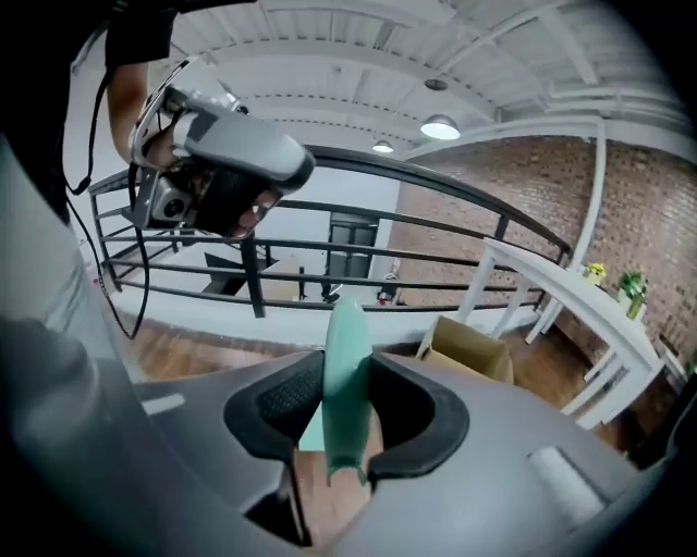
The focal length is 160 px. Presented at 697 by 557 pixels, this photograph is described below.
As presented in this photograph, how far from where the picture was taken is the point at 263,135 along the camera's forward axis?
70 mm

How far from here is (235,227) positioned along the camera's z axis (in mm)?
119

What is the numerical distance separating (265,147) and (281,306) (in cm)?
87.4

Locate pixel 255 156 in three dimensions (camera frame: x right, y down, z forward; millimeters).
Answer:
(-54, -69, 75)

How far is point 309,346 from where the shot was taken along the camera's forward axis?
2.602ft

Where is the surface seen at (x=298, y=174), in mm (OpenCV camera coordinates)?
(-30, -60, 87)

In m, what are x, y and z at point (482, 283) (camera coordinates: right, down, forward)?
(0.681, 0.041, 0.706)

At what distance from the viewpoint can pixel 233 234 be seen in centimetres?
12.3

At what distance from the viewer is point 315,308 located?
884 millimetres

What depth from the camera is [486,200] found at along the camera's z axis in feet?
2.229

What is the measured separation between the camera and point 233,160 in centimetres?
7.6

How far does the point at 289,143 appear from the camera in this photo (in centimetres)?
7.5

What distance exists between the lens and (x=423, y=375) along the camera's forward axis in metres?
0.065

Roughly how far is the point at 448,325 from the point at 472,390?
2.638 ft
